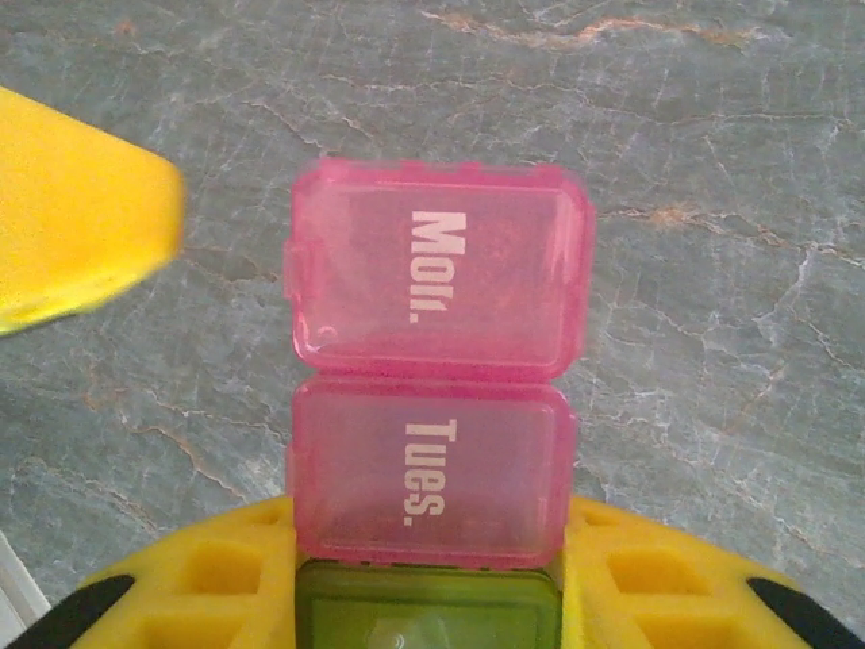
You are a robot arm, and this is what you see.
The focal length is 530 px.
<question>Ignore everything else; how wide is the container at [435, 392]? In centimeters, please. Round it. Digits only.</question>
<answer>3</answer>
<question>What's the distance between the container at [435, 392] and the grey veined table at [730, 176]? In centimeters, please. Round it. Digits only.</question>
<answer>24</answer>
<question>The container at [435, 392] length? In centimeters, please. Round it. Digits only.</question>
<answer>4</answer>
